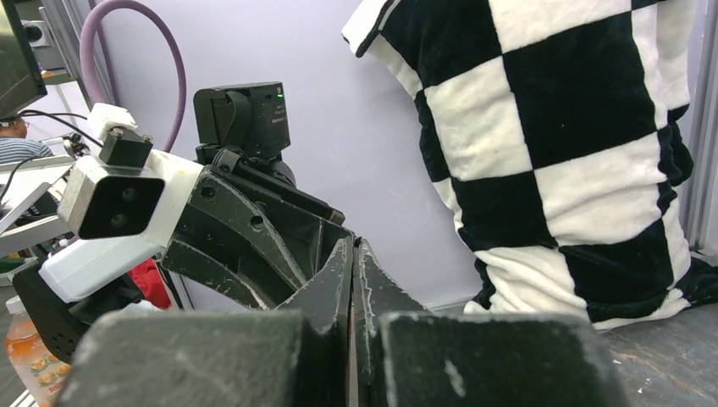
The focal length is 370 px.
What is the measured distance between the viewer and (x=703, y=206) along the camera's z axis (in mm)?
678

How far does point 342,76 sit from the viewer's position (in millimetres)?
598

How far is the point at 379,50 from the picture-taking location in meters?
0.499

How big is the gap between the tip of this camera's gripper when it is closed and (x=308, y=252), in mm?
73

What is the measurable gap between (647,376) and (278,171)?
0.530 m

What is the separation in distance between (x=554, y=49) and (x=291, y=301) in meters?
0.446

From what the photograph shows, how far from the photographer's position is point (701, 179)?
666 millimetres

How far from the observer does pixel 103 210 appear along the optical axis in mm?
197

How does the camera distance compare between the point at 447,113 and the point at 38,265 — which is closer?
the point at 38,265

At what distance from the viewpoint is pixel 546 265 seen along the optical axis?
0.515m

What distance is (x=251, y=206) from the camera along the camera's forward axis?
202 mm

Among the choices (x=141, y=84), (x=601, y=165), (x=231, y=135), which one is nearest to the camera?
(x=231, y=135)

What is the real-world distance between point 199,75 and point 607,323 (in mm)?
720

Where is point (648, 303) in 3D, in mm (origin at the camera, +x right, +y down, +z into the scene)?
(410, 140, 511)

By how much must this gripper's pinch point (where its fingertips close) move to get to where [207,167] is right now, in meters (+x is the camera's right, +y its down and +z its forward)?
(-0.083, -0.038, 0.058)

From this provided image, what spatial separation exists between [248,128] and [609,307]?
52.9cm

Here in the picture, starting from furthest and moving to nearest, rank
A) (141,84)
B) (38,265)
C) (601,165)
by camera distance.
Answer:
(141,84), (601,165), (38,265)

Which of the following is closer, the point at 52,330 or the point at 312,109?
the point at 52,330

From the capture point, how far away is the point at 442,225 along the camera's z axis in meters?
0.696

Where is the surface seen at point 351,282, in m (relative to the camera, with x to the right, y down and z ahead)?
(-0.001, 0.021, 0.099)

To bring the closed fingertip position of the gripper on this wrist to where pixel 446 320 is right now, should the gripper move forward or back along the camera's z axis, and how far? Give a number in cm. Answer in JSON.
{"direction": "back", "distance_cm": 11.7}

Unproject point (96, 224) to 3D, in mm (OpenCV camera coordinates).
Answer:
(-143, 11, 198)

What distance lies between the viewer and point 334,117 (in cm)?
62.1

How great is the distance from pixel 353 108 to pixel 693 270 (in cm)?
60.2

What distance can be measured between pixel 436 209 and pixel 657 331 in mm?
372

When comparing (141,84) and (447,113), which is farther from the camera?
(141,84)

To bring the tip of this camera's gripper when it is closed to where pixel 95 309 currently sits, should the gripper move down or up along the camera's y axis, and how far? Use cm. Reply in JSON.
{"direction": "down", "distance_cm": 10.2}
